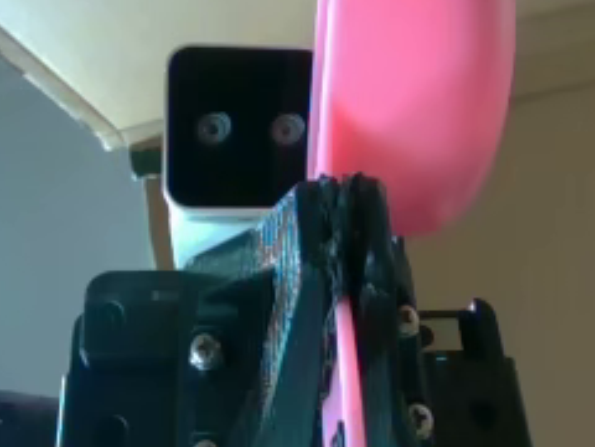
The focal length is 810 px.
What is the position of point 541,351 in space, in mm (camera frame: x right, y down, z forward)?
(302, 157, 974)

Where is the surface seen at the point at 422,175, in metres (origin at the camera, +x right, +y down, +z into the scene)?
(0.021, -0.008, 0.133)

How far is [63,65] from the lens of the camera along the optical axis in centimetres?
101.4

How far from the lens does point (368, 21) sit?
0.415ft

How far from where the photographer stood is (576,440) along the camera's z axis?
0.941 metres

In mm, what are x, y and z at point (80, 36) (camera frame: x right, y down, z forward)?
(-252, -220, 960)

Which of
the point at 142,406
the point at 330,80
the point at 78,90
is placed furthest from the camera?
the point at 78,90

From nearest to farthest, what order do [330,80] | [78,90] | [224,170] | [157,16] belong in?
1. [330,80]
2. [224,170]
3. [157,16]
4. [78,90]

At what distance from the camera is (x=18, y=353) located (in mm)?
2579

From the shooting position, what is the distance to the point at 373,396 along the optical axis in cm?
10.6

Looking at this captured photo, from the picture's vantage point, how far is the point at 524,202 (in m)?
1.018

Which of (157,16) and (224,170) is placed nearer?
(224,170)

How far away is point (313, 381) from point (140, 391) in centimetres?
7.9

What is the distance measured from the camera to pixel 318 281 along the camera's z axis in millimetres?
106

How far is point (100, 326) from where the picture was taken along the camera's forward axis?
177 mm

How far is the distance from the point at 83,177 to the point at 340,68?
102.10 inches

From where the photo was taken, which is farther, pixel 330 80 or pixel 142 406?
pixel 142 406

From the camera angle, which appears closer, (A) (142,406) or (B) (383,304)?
(B) (383,304)

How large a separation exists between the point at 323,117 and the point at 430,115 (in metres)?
0.017

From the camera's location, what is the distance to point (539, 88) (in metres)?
1.041

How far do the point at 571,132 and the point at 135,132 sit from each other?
61.8cm

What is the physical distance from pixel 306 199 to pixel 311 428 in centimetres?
3.2
